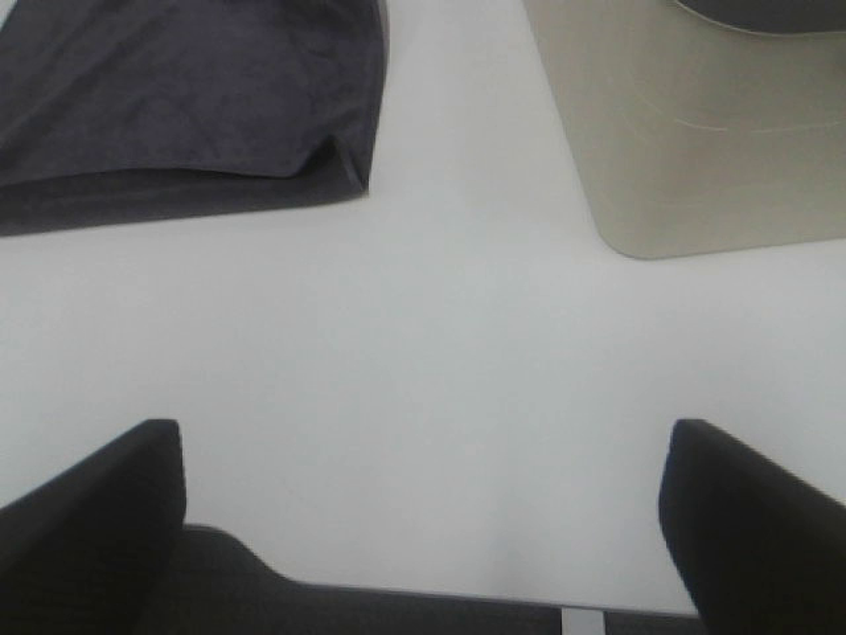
How far ahead of your fingertips is the beige bin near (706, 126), counting only the way the gripper faces? Round it. Say it as you would aloud. Answer: twenty-three centimetres
in the cam frame, jaws up or down toward the beige bin Answer: up
How much left-right adjustment before the fingers are lined up with the beige bin? Round it. Say it as you would aloud. Answer: right: fourteen centimetres
